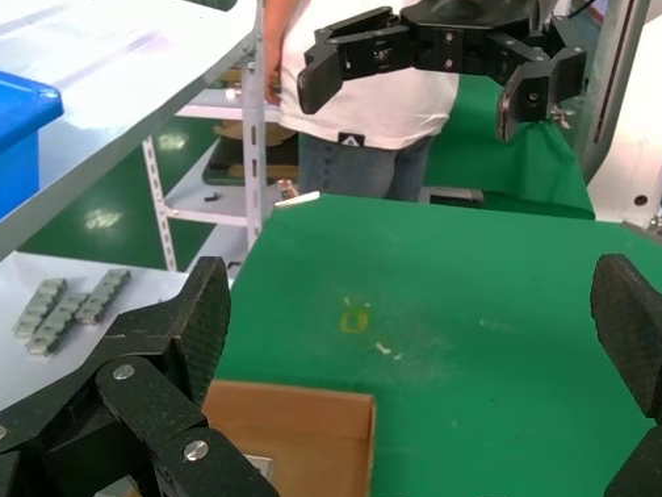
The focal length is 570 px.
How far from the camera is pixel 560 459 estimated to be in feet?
1.74

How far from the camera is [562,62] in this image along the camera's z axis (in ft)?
0.87

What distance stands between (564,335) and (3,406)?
673mm

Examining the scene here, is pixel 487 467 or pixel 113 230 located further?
pixel 113 230

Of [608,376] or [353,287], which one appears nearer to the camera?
[608,376]

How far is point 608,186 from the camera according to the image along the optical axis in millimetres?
1902

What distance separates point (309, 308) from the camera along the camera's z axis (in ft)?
2.32

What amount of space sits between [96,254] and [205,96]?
909 millimetres

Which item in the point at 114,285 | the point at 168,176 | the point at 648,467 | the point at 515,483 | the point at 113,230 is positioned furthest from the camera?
the point at 168,176

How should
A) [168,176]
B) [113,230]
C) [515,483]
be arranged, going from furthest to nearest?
1. [168,176]
2. [113,230]
3. [515,483]

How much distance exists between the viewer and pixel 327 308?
27.82 inches

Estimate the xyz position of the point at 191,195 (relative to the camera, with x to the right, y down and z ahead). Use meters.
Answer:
(-0.425, -0.165, 1.782)

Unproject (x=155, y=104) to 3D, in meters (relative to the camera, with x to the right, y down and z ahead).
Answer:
(-0.146, -0.121, 0.486)

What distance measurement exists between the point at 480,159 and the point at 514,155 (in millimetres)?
82

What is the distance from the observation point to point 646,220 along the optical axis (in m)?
1.92

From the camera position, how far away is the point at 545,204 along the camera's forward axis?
1.35m

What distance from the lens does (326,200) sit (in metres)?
0.91

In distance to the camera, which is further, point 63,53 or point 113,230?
point 113,230

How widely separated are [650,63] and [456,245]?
125.3 cm

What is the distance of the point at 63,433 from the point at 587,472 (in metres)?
0.54

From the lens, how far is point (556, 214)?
131.8 centimetres

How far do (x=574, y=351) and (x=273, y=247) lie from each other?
41.5 centimetres

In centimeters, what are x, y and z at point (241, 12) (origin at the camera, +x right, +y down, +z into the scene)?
(-11.0, -29.1, 70.4)
